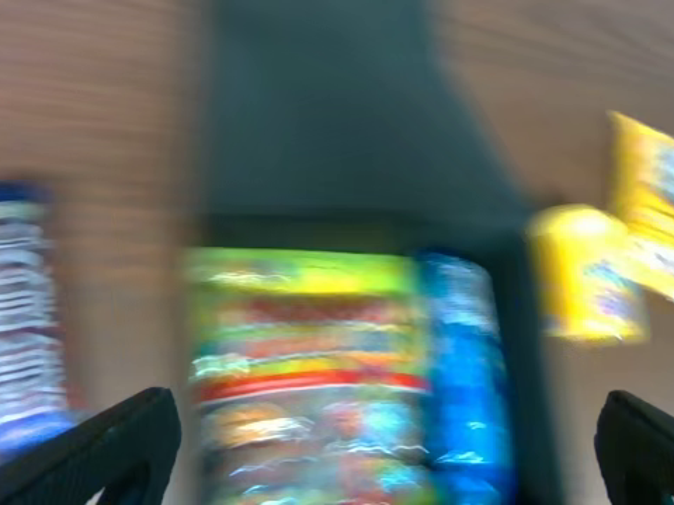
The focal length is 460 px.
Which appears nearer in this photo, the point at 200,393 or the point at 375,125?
the point at 200,393

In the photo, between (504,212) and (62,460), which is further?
(504,212)

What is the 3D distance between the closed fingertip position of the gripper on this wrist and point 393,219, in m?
0.17

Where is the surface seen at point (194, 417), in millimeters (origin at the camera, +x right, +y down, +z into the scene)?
(-78, 91, 260)

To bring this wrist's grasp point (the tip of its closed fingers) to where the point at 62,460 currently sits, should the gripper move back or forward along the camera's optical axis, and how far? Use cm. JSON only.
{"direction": "back", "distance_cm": 2.7}

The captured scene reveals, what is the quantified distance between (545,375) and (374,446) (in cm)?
10.7

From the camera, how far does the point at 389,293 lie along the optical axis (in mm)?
296

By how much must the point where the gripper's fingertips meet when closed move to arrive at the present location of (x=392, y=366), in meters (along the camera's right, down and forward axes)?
(0.026, 0.037, 0.187)

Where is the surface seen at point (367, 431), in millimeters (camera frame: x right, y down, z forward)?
(18, 105, 267)

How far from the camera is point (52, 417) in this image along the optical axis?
23.8cm

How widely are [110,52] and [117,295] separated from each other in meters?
0.16

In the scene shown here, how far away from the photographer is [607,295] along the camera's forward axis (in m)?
0.29

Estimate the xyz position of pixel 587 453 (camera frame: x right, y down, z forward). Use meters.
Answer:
(0.189, 0.153, 0.324)

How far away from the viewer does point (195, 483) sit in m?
0.25

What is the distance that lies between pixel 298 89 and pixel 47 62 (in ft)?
0.50

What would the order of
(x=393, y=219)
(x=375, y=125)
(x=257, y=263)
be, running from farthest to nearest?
1. (x=375, y=125)
2. (x=257, y=263)
3. (x=393, y=219)

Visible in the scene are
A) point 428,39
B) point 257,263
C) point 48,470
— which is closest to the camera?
point 48,470

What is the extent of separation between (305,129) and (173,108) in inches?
3.37

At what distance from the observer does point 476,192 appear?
0.868 feet

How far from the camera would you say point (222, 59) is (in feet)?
1.06

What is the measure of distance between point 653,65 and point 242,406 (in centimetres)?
52.9

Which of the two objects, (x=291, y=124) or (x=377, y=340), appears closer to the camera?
(x=377, y=340)

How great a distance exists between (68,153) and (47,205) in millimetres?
34

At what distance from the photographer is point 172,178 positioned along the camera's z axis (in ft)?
0.97

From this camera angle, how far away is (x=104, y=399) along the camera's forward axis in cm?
25.8

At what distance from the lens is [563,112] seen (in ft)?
1.32

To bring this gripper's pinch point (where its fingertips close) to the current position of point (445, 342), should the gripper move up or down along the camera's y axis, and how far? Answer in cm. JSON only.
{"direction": "down", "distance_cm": 2.2}
